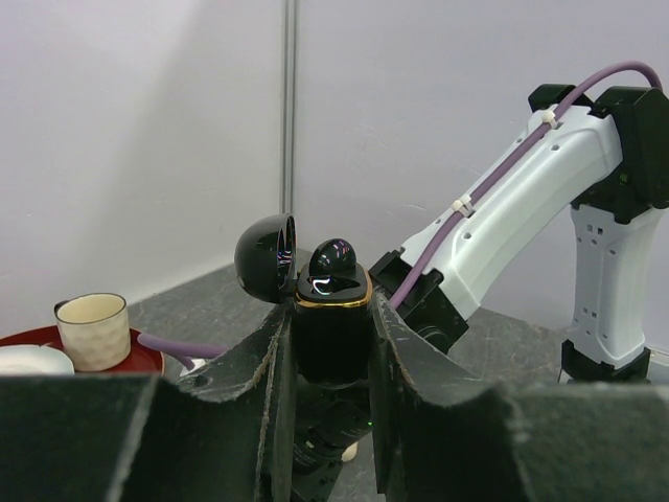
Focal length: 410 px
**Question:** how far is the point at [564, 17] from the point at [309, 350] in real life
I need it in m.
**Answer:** 0.783 meters

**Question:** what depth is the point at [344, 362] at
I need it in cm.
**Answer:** 12.4 centimeters

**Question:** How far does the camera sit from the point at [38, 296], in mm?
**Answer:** 658 millimeters

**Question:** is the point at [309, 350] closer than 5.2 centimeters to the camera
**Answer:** no

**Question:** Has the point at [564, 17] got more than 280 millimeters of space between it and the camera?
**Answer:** yes

